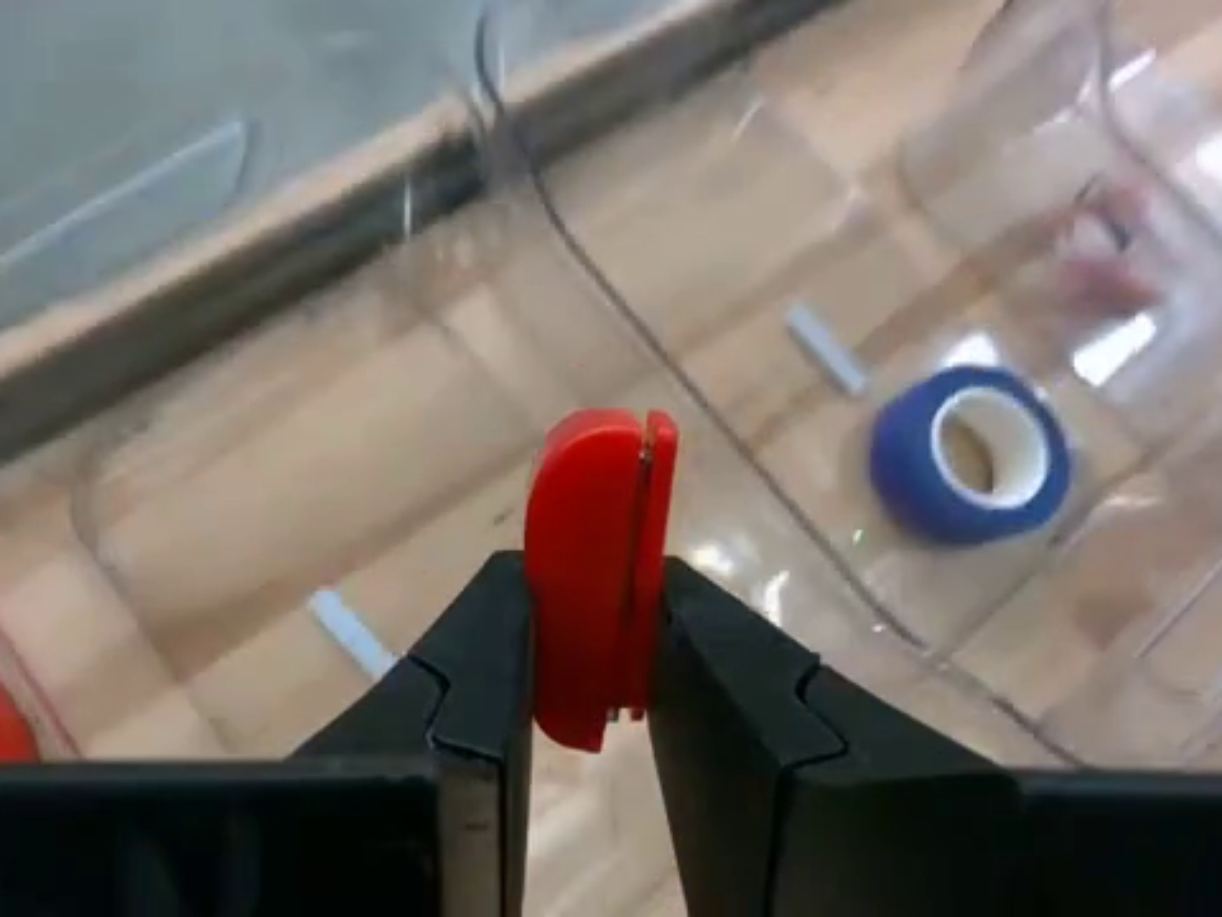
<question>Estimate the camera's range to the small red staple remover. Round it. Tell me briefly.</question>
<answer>Estimated at 0.09 m.</answer>
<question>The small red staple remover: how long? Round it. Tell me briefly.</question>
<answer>Maybe 0.04 m.</answer>
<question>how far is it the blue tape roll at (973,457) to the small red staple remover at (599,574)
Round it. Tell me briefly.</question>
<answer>Somewhere around 0.26 m.</answer>
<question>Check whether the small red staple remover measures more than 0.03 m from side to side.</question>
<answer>no</answer>
